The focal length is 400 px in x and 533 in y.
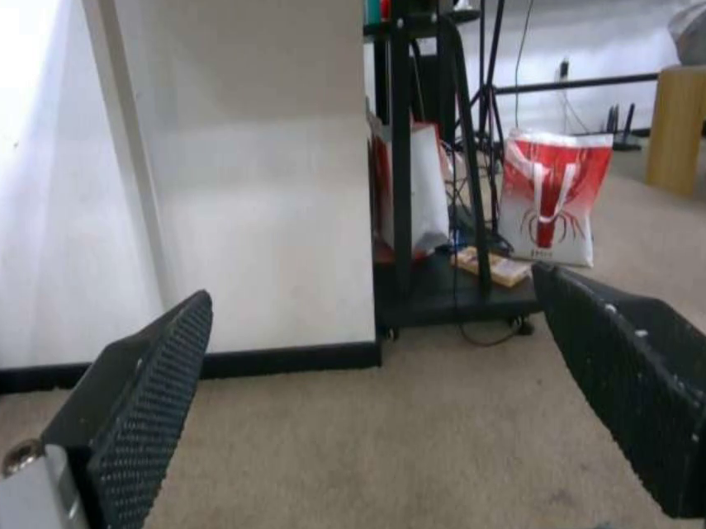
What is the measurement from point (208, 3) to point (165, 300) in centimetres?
45.6

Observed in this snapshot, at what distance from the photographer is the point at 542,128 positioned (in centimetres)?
283.1

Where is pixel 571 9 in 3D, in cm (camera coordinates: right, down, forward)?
(142.3, -124.4, 263.3)

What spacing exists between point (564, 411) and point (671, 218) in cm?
122.5

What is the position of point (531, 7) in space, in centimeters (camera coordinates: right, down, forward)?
(114.5, -123.8, 259.3)

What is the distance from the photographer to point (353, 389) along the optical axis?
34.84 inches

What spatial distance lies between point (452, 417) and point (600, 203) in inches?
55.52

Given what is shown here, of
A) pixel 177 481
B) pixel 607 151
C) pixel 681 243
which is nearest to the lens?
pixel 177 481

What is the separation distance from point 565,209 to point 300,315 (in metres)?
0.874

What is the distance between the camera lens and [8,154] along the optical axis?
78.8cm

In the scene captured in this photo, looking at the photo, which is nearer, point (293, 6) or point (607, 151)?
point (293, 6)

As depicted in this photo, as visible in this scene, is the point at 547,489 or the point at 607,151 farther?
the point at 607,151

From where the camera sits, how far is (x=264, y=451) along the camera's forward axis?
2.493ft

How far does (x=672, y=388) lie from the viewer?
2.92 inches

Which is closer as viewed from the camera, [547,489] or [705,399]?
[705,399]

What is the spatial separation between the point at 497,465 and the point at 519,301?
1.238 ft

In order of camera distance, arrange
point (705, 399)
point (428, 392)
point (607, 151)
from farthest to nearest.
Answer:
point (607, 151), point (428, 392), point (705, 399)

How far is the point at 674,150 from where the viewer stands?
1.832 meters

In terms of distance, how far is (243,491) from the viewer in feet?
2.251

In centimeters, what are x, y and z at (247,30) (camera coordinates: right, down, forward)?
(-19.6, -32.6, 73.7)

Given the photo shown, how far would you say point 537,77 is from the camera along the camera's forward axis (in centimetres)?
275.9

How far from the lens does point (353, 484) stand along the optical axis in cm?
68.4

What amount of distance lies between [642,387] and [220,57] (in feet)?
2.617
